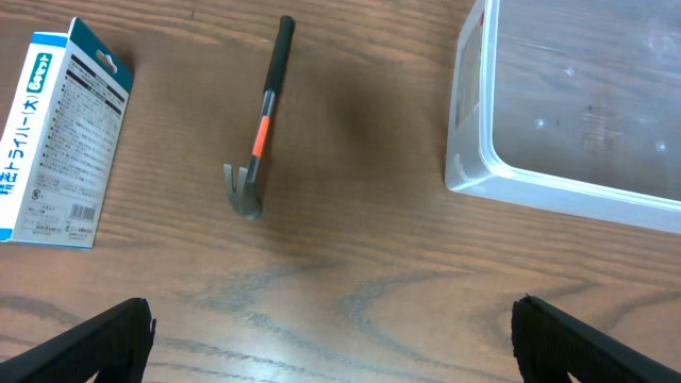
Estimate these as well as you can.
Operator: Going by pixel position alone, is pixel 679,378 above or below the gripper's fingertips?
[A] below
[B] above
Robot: A
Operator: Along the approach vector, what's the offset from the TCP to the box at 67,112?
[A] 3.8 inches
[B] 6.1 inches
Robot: B
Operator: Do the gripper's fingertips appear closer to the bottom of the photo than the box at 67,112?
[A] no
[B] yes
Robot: B
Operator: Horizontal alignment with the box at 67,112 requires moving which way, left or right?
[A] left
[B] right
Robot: A
